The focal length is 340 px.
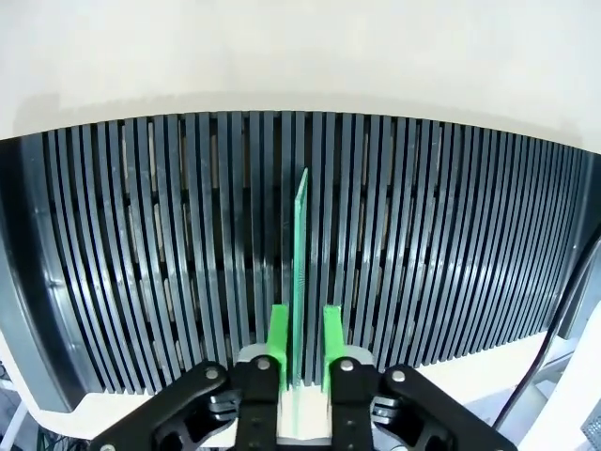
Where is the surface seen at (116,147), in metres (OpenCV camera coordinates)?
(-0.092, -0.044, 0.148)

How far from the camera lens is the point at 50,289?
0.161m

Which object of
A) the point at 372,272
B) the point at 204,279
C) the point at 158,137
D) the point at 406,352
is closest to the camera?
the point at 158,137

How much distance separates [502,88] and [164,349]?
0.970ft

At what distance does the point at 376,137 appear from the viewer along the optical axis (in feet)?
0.563

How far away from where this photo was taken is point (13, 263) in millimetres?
133

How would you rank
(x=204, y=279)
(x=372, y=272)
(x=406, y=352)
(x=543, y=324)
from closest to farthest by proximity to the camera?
1. (x=204, y=279)
2. (x=372, y=272)
3. (x=406, y=352)
4. (x=543, y=324)

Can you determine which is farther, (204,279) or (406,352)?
(406,352)

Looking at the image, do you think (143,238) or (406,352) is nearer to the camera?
(143,238)

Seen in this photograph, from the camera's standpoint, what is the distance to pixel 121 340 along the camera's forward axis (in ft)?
0.598

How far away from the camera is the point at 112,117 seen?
6.38 inches

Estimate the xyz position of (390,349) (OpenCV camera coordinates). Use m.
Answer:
(0.066, 0.083, 0.228)

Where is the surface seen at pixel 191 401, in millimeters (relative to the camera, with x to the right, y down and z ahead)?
(-31, 47, 84)

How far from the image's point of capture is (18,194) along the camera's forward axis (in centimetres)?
13.5

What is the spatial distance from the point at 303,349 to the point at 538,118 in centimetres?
25.6

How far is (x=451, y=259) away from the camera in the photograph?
207 millimetres

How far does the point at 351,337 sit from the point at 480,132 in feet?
0.519

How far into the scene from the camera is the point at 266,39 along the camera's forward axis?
165 millimetres

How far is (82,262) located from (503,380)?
41.9cm

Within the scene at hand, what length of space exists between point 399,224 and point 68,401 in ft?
0.807

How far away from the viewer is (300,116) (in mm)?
161

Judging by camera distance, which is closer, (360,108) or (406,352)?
(360,108)

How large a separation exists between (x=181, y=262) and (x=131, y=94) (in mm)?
99
